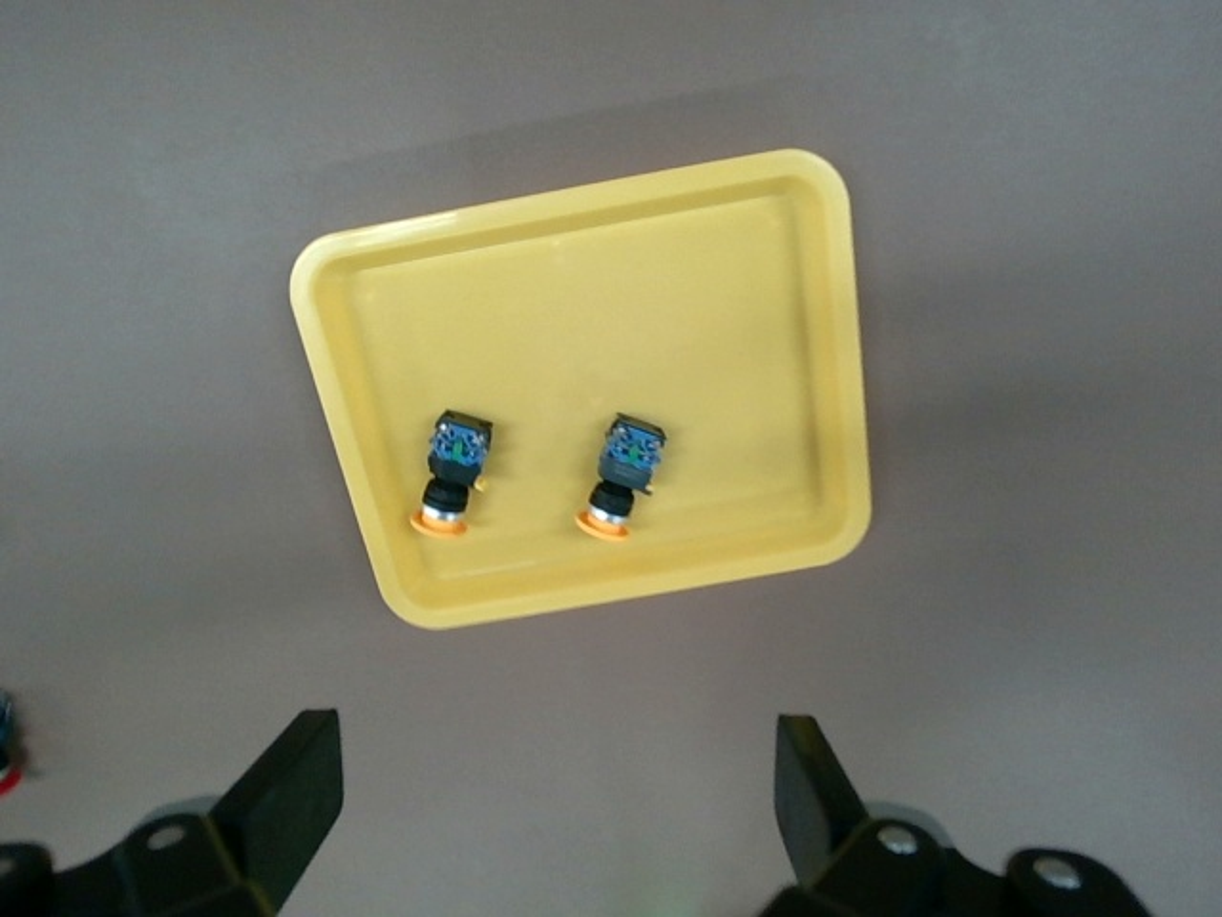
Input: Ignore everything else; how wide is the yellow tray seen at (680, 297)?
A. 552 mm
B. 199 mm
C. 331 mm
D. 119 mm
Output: C.
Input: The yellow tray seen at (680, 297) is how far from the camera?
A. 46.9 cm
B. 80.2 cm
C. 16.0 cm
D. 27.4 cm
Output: A.
